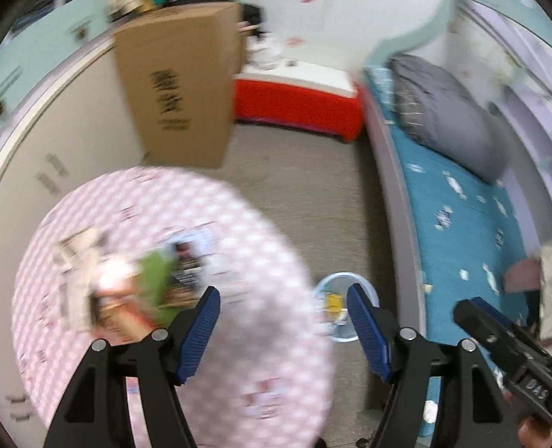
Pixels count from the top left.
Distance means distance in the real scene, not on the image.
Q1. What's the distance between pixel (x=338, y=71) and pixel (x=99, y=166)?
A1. 147.2 centimeters.

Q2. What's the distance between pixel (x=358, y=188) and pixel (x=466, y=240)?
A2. 70.8 centimeters.

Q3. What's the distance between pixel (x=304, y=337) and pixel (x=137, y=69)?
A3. 102.0 centimeters.

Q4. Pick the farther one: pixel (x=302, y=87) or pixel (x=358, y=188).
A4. Pixel (x=358, y=188).

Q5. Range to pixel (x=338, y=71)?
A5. 121.3 centimeters.

